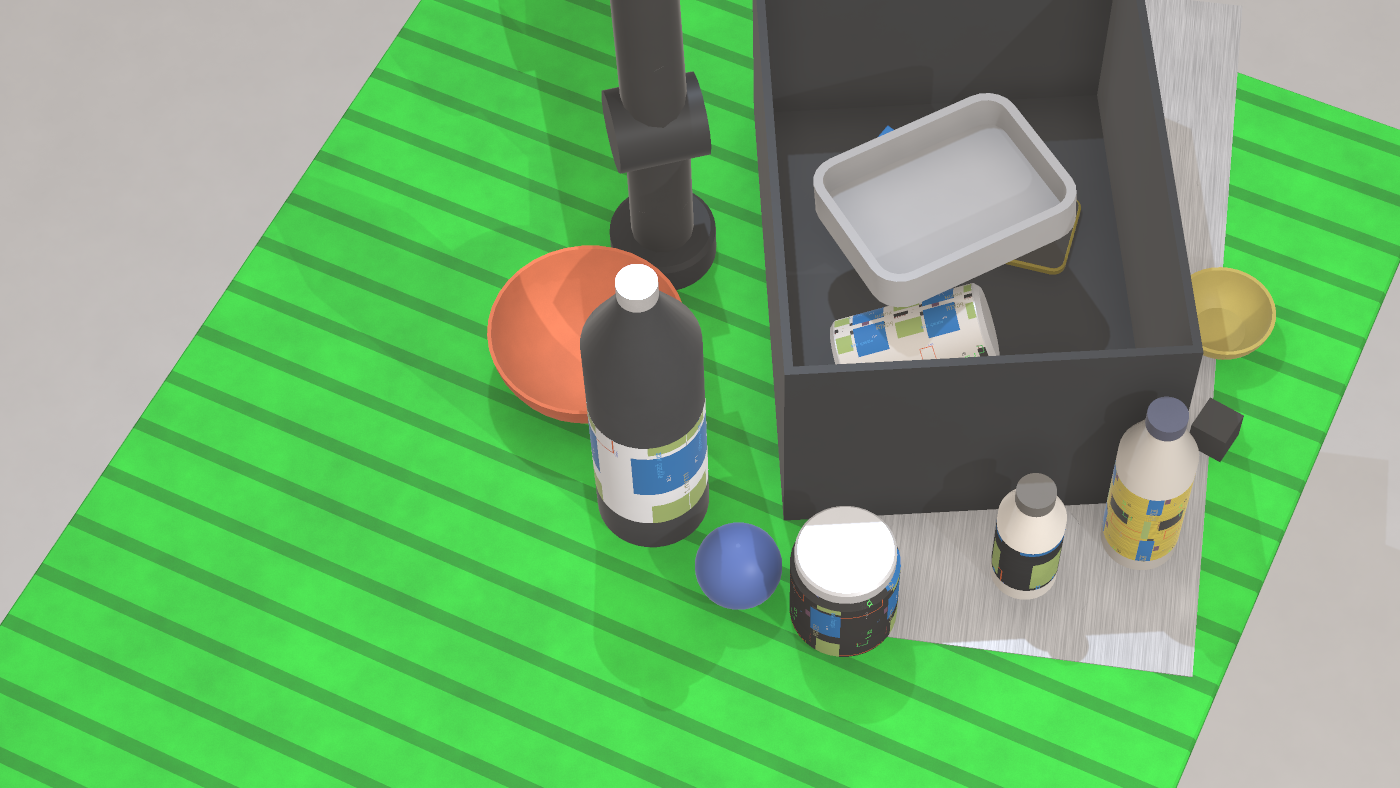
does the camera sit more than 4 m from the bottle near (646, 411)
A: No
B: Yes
A
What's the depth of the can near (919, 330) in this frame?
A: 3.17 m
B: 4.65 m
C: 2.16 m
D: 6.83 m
C
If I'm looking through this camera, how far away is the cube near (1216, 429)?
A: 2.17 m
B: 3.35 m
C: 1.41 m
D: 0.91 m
A
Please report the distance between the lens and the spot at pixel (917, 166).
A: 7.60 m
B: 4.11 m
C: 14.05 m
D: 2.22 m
D
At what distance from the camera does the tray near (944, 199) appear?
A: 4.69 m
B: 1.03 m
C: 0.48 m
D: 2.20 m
D
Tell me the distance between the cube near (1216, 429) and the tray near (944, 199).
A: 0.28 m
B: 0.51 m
A
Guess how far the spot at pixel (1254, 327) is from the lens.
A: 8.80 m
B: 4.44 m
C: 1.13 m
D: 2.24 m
D
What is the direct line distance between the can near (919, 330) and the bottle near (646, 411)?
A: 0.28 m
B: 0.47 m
A
